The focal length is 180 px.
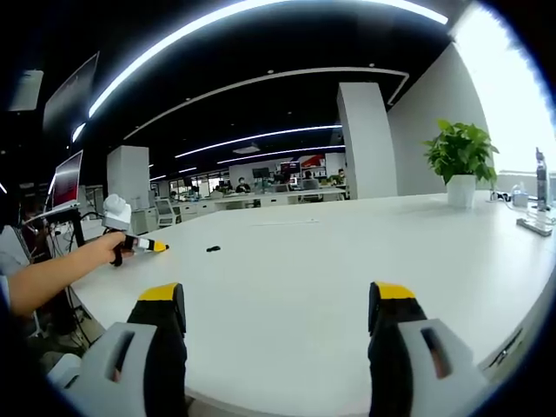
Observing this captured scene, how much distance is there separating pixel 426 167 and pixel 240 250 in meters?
3.280

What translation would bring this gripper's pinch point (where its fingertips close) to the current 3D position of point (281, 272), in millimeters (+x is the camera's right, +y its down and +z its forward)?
(-4, 49, 162)

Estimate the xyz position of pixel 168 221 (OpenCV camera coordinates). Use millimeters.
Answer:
(-2120, 244, 3141)

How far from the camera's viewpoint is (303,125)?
4565 millimetres

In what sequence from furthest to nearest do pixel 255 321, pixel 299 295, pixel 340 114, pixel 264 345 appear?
pixel 340 114 → pixel 299 295 → pixel 255 321 → pixel 264 345

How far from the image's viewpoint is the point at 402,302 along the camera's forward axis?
0.220 ft

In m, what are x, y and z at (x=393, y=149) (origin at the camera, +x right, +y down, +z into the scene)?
(1.920, -0.978, 2.512)

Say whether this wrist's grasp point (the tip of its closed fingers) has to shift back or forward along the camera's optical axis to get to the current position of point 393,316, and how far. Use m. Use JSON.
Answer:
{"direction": "back", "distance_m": 0.069}

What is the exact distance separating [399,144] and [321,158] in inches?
89.63

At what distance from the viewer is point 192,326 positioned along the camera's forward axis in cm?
14.7

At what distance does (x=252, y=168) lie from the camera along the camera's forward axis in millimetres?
5090

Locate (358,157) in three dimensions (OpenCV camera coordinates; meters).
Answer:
(1.291, -0.815, 2.665)

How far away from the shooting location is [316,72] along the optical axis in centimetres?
250.1

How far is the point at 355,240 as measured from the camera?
1.381 feet

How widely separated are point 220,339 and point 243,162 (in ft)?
17.255

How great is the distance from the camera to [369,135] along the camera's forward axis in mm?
2602

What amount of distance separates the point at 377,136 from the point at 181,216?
151.33 inches

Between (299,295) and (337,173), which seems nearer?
(299,295)

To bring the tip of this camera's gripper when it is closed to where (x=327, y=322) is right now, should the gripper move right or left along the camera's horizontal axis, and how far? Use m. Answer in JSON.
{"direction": "right", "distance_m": 0.036}

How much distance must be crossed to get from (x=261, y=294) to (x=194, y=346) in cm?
11.6

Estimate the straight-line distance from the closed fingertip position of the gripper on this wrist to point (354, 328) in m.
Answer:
0.077

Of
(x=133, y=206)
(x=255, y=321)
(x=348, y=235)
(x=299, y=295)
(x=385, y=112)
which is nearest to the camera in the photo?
(x=255, y=321)

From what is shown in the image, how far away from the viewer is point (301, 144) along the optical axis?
5.024 meters

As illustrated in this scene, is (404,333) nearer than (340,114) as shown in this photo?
Yes

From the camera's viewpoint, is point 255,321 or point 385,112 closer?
point 255,321

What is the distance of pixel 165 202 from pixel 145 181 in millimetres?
1729

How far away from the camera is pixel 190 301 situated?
19.8cm
